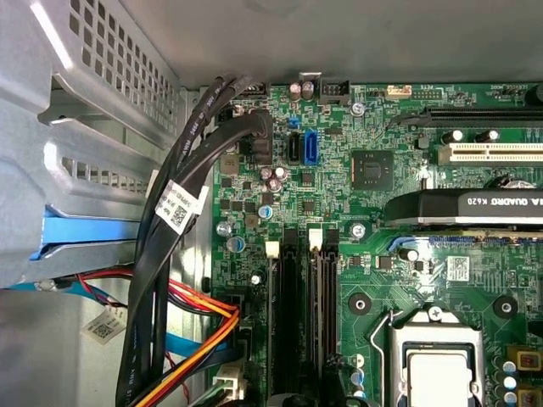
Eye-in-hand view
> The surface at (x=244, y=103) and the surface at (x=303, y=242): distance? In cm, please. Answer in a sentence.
Between the surface at (x=244, y=103) and the surface at (x=303, y=242), the distance is 8.6 centimetres.
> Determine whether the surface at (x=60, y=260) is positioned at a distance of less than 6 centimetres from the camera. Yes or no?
No.
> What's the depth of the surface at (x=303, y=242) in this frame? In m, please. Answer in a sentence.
From the viewpoint of this photo, the surface at (x=303, y=242) is 0.185 metres away.
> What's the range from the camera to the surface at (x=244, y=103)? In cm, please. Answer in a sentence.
The surface at (x=244, y=103) appears at a camera distance of 19.2 centimetres.
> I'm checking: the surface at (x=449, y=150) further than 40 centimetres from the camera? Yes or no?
No.
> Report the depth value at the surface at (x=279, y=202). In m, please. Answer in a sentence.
The surface at (x=279, y=202) sits 0.189 metres from the camera.
